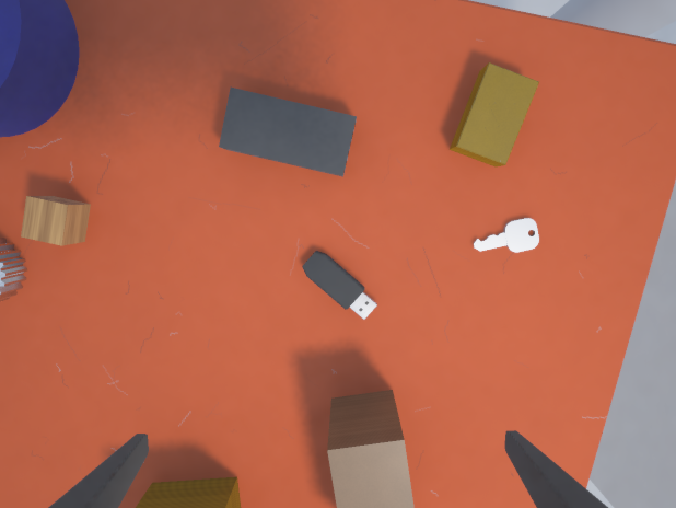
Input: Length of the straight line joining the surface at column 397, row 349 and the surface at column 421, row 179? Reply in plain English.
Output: Straight-line distance, the surface at column 397, row 349 to the surface at column 421, row 179: 104 millimeters.
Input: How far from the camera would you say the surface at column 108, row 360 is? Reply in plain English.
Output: Seen from the camera, the surface at column 108, row 360 lies at a depth of 289 millimeters.
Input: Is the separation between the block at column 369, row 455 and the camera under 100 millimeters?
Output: no
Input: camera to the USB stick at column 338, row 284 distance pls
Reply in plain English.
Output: The camera is separated from the USB stick at column 338, row 284 by 273 millimeters.
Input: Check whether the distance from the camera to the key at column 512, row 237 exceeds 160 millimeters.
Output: yes
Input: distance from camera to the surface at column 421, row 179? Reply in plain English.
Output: In camera coordinates, the surface at column 421, row 179 has a depth of 272 millimeters.
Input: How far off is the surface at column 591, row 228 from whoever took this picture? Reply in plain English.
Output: The range from the camera to the surface at column 591, row 228 is 273 millimeters.
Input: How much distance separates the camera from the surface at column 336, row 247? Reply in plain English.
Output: From the lens, the surface at column 336, row 247 is about 278 millimeters away.
